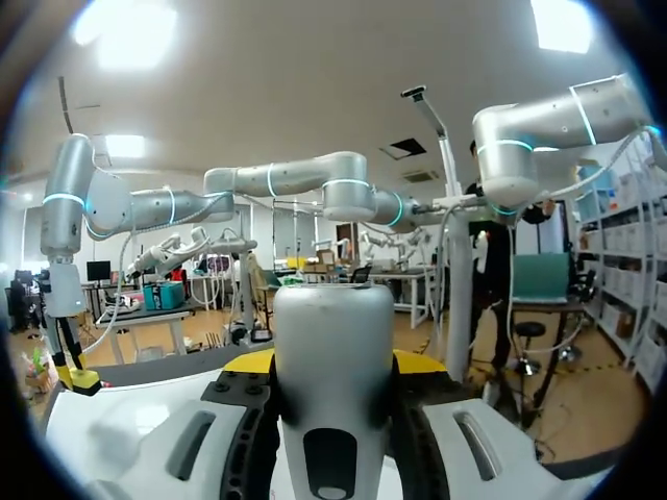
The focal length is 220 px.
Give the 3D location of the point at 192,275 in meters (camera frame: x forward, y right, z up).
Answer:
(3.888, -3.075, -0.358)

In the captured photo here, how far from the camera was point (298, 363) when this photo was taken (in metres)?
0.07

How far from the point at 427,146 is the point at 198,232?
10.443ft

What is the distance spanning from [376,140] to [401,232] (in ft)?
8.20

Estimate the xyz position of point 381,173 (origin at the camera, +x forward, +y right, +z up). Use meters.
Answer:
(4.052, 0.844, 1.671)

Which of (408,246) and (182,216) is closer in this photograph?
(182,216)

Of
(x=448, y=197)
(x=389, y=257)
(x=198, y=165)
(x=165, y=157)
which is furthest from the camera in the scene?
(x=389, y=257)

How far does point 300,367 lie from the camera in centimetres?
7.2

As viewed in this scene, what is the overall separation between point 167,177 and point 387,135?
3620mm

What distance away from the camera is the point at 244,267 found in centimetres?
205.9

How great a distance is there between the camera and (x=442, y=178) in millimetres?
4136

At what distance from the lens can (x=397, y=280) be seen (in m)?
3.72

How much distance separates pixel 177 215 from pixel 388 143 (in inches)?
121.57

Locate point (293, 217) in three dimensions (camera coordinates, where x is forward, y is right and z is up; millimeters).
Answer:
(4854, -1028, 933)

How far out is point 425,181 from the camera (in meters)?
4.47

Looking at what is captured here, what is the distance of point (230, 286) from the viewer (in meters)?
4.31

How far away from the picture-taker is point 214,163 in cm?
294.5

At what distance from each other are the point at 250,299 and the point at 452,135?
3278mm

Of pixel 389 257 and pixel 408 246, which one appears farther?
pixel 389 257

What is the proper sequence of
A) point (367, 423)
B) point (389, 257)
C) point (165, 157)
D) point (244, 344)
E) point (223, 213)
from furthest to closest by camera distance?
point (389, 257) → point (165, 157) → point (244, 344) → point (223, 213) → point (367, 423)

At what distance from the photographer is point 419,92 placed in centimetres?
53.8

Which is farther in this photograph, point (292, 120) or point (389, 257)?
point (389, 257)

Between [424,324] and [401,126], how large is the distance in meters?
2.70
